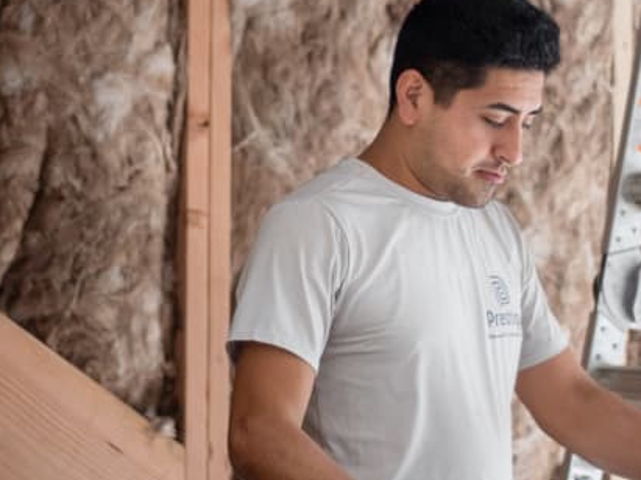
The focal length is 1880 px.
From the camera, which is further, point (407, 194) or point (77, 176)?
point (77, 176)

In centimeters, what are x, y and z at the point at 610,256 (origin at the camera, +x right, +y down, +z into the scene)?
(52, 3, 334)

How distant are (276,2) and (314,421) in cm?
175

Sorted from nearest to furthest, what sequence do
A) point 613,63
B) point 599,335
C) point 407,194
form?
point 407,194 → point 599,335 → point 613,63

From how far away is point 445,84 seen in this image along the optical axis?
2.56 m

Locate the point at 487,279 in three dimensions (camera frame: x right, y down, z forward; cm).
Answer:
(23, 6, 263)

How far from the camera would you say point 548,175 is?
14.6ft

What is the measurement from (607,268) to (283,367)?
109cm

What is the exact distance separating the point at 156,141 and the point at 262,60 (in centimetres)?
32

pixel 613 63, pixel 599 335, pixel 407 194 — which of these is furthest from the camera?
pixel 613 63

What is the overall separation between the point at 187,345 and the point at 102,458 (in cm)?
29

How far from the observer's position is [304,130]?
4129 millimetres

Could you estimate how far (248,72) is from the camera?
407 centimetres

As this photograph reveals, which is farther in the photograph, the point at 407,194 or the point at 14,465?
the point at 14,465

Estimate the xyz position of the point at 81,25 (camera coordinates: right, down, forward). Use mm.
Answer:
(-487, -438, 3861)

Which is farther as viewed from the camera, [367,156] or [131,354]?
[131,354]

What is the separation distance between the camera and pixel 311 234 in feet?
8.11

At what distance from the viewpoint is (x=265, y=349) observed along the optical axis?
241 cm

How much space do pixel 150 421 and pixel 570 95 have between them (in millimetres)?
1341

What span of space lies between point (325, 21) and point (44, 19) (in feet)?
2.16

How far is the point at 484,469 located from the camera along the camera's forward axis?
2.56 meters

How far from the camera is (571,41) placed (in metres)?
4.52

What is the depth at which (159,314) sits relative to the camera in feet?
12.9
